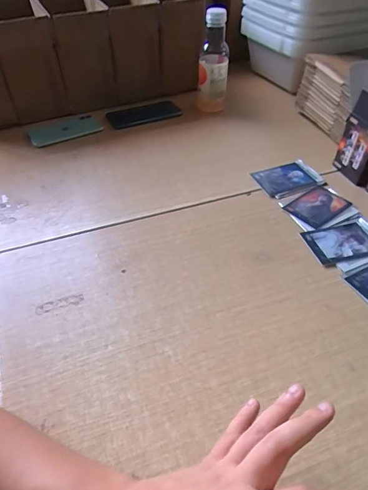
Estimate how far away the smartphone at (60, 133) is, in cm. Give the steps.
Opposite edges: (29, 139), (97, 120)
Real size across the view ≈ 14.9 cm
Size in pixels = √((97 − 29)² + (139 − 120)²) = 71 px
Focal length ≈ 380 px
Depth = focal length × real size ÷ size in pixels = 380 × 14.9 ÷ 71 = 79.7 cm
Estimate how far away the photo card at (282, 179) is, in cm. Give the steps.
Opposite edges: (250, 174), (323, 182)
Real size across the view ≈ 13.1 cm
Size in pixels = √((323 − 250)² + (182 − 174)²) = 73 px
Depth = focal length × real size ÷ size in pixels = 380 × 13.1 ÷ 73 = 68.2 cm
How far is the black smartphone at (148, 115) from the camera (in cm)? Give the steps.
Opposite edges: (108, 122), (178, 106)
Real size across the view ≈ 16.1 cm
Size in pixels = √((178 − 108)² + (122 − 106)²) = 72 px
Depth = focal length × real size ÷ size in pixels = 380 × 16.1 ÷ 72 = 85.0 cm
